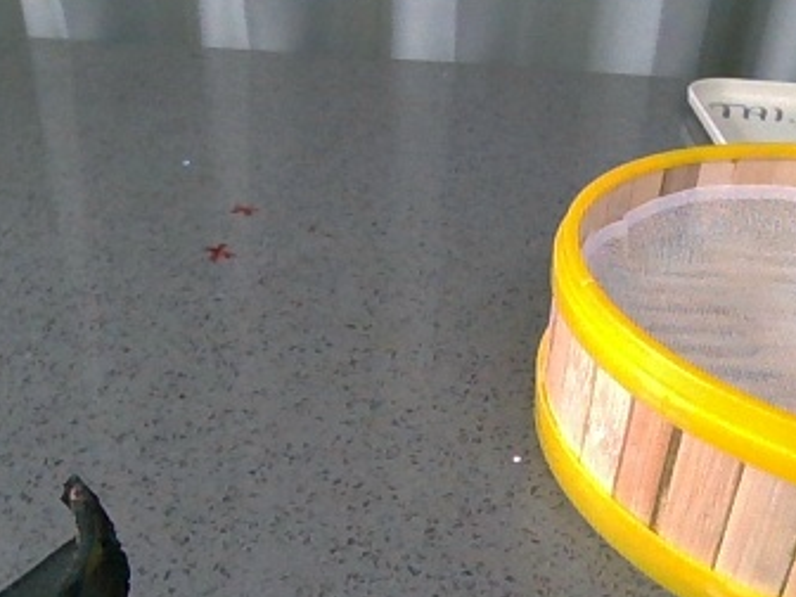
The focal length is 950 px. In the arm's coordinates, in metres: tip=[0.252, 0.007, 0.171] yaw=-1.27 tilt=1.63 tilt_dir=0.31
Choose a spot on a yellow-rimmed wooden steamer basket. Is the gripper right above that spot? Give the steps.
Yellow-rimmed wooden steamer basket: at (773, 515)
Where the gripper would land: below the picture
Gap right in the picture ~ 0.079 m
Gap up in the picture ~ 0.110 m
Picture right, in the arm's axes = (cos(yaw), sin(yaw)) = (cos(-1.27), sin(-1.27)) = (0.296, -0.955)
Picture up, in the arm's axes = (-sin(yaw), cos(yaw)) = (0.955, 0.296)
Move = gap right * picture right + gap up * picture up = 0.079 * (0.296, -0.955) + 0.110 * (0.955, 0.296) = (0.128, -0.043) m
Target = tip + move = (0.252, 0.007) + (0.128, -0.043) = (0.380, -0.036) m
Distance to move = sqrt(0.128**2 + (-0.043)**2) = 0.135 m
Lined up (within 0.02 m)? 0.135 >= 0.02, so no
